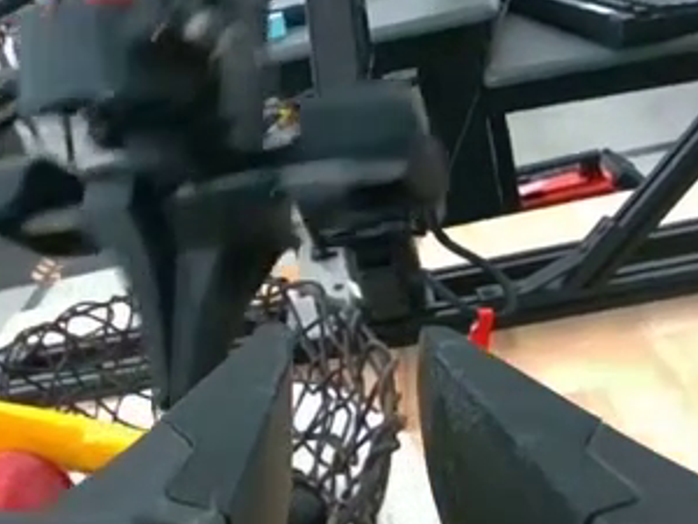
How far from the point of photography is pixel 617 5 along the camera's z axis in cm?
88.6

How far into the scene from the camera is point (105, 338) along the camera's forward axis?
0.645 metres

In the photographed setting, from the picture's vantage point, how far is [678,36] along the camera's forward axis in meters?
0.852

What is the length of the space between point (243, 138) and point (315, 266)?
36.1 centimetres

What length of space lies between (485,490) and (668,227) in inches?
22.06

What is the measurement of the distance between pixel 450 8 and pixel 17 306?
7.792 feet

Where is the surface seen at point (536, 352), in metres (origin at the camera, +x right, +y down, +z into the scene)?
(0.125, 0.061, 0.527)

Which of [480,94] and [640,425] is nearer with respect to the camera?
[640,425]

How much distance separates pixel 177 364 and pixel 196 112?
0.293 feet

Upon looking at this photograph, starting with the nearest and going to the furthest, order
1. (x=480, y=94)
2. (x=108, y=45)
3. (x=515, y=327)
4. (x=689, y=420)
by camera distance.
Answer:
1. (x=108, y=45)
2. (x=689, y=420)
3. (x=515, y=327)
4. (x=480, y=94)

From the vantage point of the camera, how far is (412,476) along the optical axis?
0.450 meters

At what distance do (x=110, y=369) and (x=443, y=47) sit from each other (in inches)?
21.90

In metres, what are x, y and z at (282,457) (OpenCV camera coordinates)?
(-0.008, 0.022, 0.087)

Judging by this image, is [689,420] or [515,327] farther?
[515,327]

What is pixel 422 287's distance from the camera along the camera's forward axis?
1.874ft

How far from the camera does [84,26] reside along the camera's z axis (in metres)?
0.224

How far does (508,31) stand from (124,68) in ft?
2.996

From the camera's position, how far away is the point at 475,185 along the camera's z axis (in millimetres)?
997

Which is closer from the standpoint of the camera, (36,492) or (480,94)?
(36,492)

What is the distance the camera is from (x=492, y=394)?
0.083m

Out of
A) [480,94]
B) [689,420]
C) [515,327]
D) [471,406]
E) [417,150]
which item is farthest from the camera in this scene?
[480,94]

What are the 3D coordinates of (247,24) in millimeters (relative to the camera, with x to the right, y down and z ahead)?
(-41, -95, 295)

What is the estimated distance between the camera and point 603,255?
0.538 m
